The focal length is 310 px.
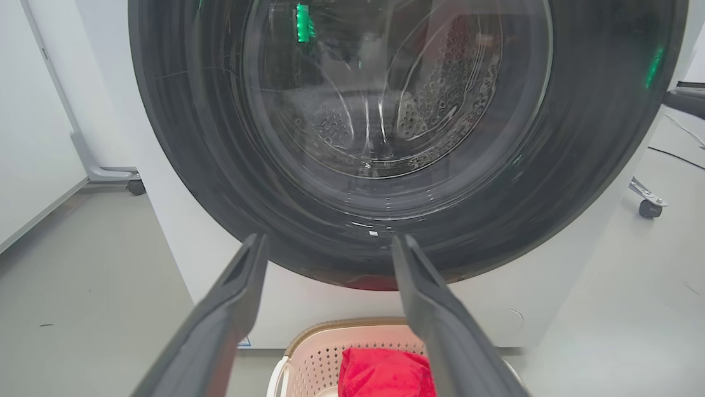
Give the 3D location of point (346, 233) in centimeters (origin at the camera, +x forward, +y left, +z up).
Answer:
(36.9, 0.7, -4.3)

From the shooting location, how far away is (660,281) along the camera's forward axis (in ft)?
2.869

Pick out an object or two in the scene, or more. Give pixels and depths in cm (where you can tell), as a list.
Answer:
- glass (373, 114)
- door (195, 158): 32.3 cm
- cable (703, 168)
- caster (648, 207): 100.3 cm

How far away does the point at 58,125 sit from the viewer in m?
0.871

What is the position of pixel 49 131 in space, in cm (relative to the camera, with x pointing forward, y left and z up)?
(84.5, 89.0, 20.0)

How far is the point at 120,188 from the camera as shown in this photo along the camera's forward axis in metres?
0.923

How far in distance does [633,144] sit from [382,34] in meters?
0.257

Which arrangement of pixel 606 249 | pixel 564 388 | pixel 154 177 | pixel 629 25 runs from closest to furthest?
pixel 629 25 < pixel 154 177 < pixel 564 388 < pixel 606 249

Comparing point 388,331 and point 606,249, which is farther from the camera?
point 606,249

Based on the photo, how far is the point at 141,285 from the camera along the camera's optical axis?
0.583m

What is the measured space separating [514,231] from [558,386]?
421mm

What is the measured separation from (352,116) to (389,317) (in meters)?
0.292

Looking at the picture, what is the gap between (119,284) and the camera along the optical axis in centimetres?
57.6

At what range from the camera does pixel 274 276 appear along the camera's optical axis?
430mm

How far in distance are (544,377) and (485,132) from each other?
1.663 ft

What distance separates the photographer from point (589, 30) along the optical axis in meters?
0.270

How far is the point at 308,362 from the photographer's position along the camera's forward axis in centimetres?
44.2

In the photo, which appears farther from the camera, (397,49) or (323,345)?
(323,345)
